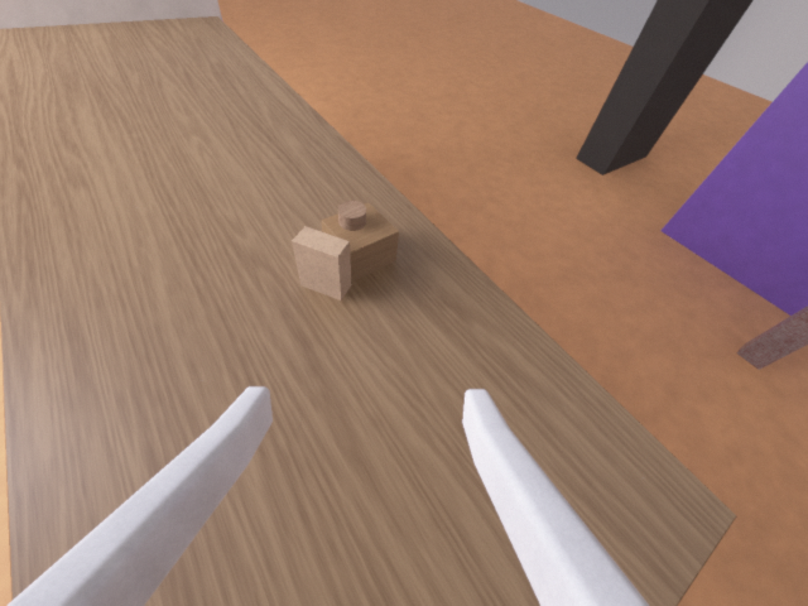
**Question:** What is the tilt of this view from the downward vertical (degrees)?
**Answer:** 38

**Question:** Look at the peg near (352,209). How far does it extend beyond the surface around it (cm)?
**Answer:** 2

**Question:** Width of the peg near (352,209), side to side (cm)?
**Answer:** 4

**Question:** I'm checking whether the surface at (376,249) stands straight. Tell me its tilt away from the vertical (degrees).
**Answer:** 1

